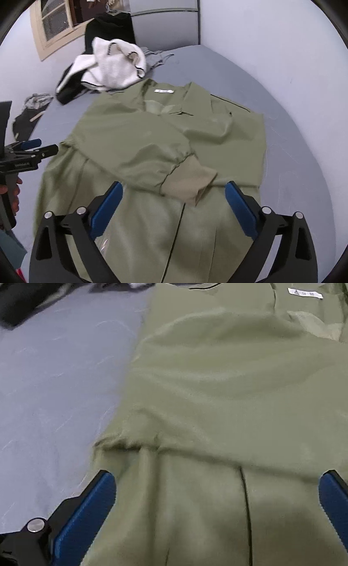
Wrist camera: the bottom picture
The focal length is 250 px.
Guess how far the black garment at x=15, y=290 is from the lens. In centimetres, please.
33.0
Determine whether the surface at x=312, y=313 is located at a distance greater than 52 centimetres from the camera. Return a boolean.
false
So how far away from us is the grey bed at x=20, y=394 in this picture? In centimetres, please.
29.7
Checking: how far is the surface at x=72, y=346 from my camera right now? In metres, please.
0.328
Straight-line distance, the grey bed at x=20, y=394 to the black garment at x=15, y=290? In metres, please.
0.198
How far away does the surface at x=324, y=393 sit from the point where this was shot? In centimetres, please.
23.1
